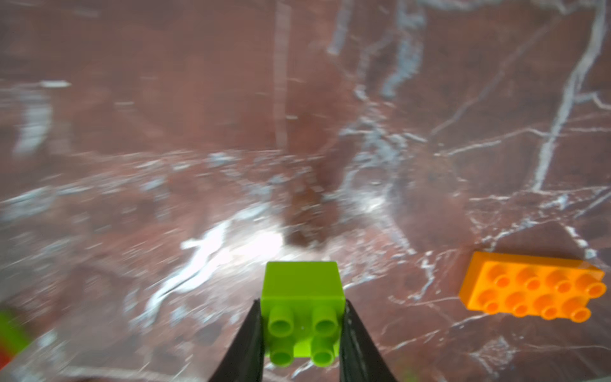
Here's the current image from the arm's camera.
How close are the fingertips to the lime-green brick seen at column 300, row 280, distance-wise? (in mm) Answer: 16 mm from the fingertips.
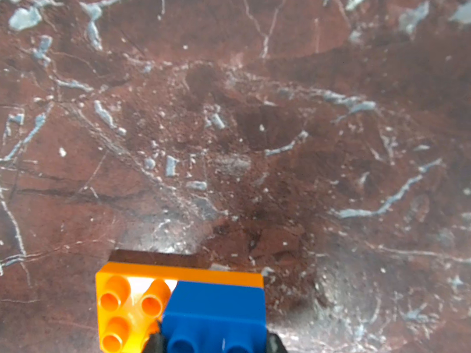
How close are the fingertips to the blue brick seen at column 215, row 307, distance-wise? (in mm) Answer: 12 mm from the fingertips.
